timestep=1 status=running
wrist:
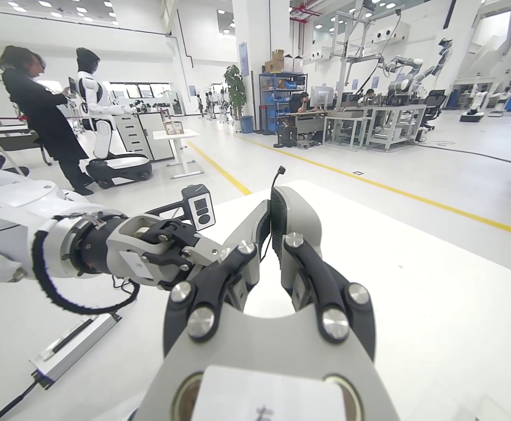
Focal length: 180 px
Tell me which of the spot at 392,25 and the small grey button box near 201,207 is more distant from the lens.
Farther: the spot at 392,25
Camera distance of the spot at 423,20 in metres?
Approximately 4.47 meters.
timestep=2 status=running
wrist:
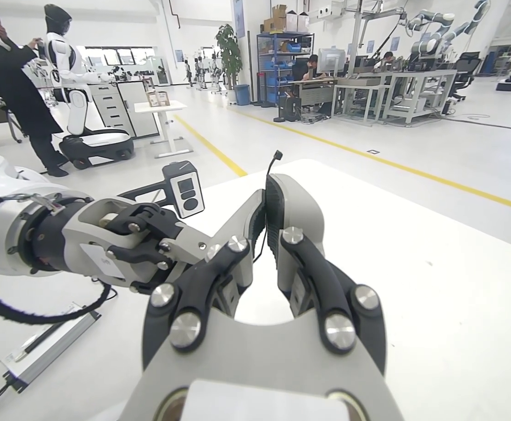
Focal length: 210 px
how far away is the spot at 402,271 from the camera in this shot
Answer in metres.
That's 0.37 meters.
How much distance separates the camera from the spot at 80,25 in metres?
The camera is 4.64 meters from the spot at 80,25.
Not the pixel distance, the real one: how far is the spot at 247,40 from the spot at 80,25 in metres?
~4.12 meters
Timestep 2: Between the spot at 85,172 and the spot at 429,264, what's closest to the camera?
The closer one is the spot at 429,264.
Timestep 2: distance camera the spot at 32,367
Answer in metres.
0.90 meters, roughly.
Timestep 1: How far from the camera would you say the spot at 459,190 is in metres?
I'd estimate 2.09 meters.
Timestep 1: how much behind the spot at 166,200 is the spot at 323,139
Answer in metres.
2.25 meters farther.
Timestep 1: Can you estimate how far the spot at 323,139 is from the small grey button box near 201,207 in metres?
4.57 meters
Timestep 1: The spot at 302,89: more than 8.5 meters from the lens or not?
no
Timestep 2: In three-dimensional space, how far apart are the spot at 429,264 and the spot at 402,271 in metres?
Around 0.06 meters.
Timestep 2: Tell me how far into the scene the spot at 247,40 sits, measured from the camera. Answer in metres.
Maybe 4.30 meters.
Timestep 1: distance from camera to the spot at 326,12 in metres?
Roughly 5.52 meters from the viewpoint.
